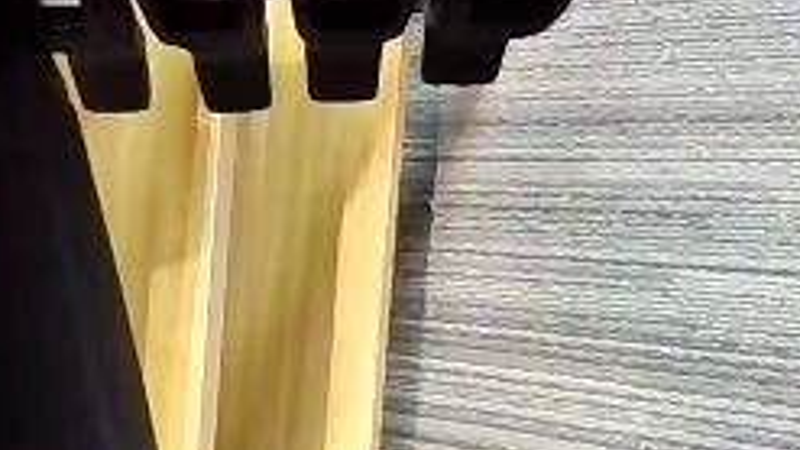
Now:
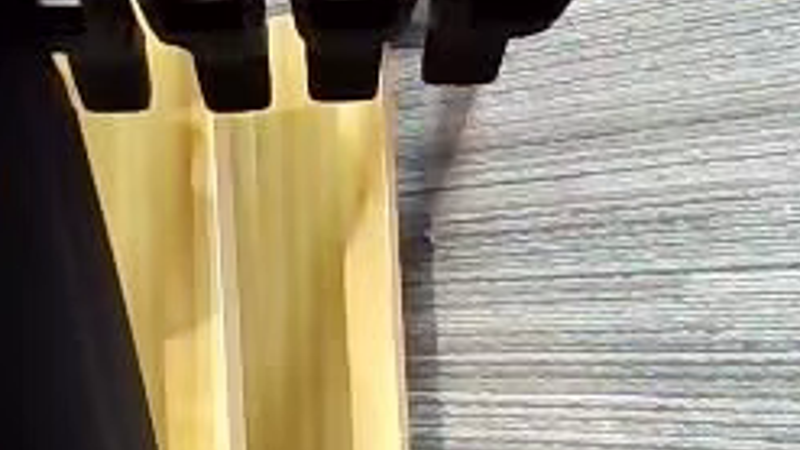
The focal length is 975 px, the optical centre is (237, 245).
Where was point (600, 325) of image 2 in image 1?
[585, 310]
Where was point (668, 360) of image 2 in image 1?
[646, 351]
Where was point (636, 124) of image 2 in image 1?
[648, 115]
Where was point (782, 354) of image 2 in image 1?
[757, 357]
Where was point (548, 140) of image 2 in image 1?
[560, 122]
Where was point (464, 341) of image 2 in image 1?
[451, 311]
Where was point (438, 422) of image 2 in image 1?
[415, 386]
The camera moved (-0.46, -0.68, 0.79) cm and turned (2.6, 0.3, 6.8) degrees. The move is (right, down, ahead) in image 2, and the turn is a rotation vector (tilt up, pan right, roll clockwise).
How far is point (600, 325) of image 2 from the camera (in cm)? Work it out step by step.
Match in image 1: (585, 310)
Lens distortion: small
With the camera's turn undone = (585, 310) rotated by (-2.6, -0.3, -6.8) degrees = (588, 313)
Parallax in x = 588 − 600 = -12 px
Pixels from centre = 588 − 237 = 351 px
Depth = (focal length × move right − pixels from centre × move ahead) ÷ parallax = (975 × (-0.46) − 351 × 0.79) ÷ (-12) = (-448.5 − 277.29) ÷ (-12) = -725.79 ÷ (-12) = 60.5 cm
